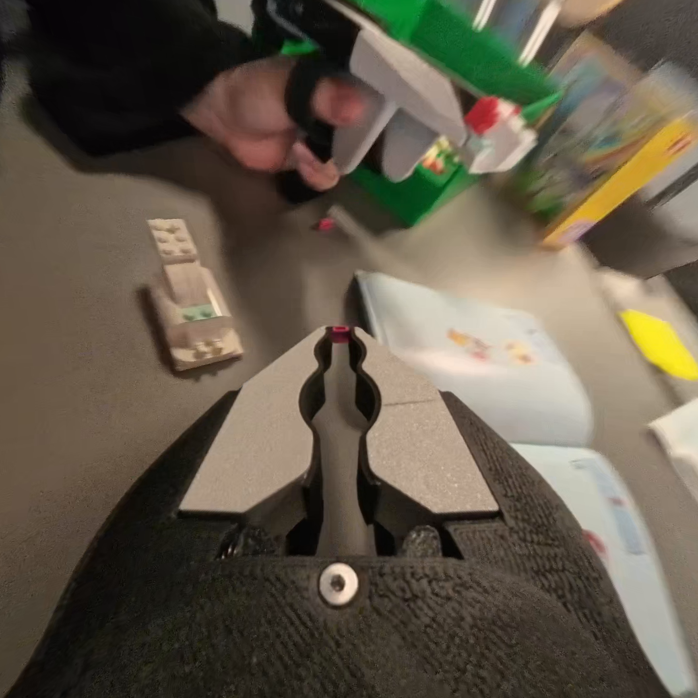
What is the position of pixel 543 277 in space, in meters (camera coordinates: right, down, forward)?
(0.210, -0.076, 0.360)

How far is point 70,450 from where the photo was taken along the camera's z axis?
0.398ft

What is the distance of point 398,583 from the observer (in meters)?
0.049

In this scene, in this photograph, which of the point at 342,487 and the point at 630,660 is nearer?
the point at 630,660

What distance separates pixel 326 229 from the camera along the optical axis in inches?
9.97

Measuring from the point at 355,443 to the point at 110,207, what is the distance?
0.633 ft

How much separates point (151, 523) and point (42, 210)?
7.68 inches

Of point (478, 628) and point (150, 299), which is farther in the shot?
point (150, 299)

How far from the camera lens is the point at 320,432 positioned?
0.165m

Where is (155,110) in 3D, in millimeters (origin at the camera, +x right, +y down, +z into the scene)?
(-121, -148, 204)

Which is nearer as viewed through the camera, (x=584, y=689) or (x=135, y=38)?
(x=584, y=689)

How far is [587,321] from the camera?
1.128 ft

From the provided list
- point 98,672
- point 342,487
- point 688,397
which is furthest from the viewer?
point 688,397

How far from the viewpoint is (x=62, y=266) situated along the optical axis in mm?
157

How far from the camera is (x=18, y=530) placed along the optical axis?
105mm

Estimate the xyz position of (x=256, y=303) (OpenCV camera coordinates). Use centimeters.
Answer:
(-5.6, -2.6, 19.2)

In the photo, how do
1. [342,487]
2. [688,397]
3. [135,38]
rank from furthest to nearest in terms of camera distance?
1. [688,397]
2. [135,38]
3. [342,487]

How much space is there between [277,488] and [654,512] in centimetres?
29.5

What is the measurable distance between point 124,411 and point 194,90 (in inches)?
7.76

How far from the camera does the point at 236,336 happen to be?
168mm

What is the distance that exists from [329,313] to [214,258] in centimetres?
7.7

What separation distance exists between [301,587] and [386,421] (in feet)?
0.144

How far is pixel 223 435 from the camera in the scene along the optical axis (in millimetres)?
80
